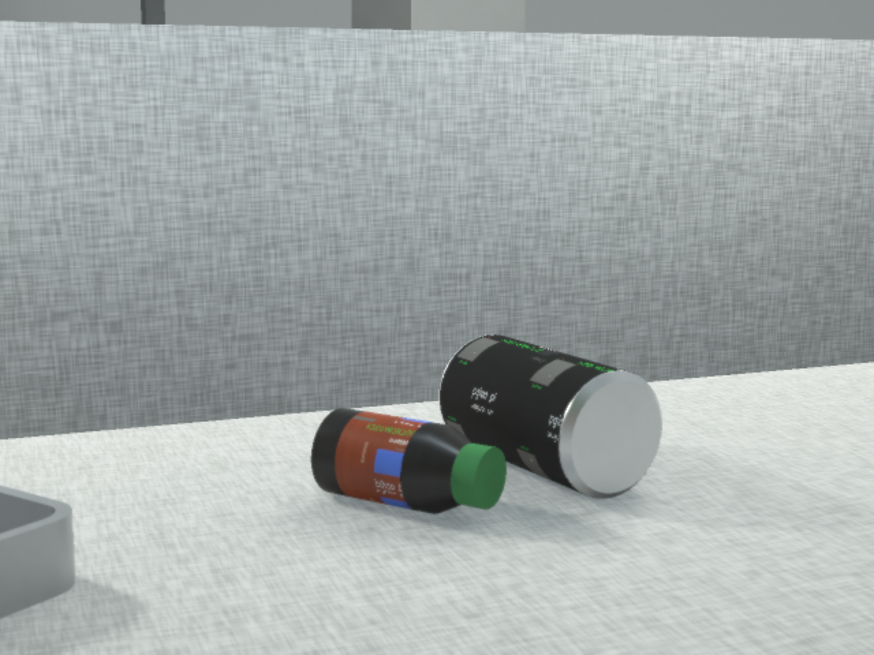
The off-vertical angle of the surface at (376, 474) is 2 degrees.
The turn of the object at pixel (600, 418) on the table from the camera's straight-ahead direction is 31 degrees.
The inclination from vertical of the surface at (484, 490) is 0 degrees.
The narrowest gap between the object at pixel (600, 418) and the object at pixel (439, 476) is 0.027 m.
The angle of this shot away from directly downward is 79 degrees.
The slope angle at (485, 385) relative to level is 63 degrees.
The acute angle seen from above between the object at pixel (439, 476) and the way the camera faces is 57 degrees.
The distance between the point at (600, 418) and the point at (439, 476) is 0.088 m.
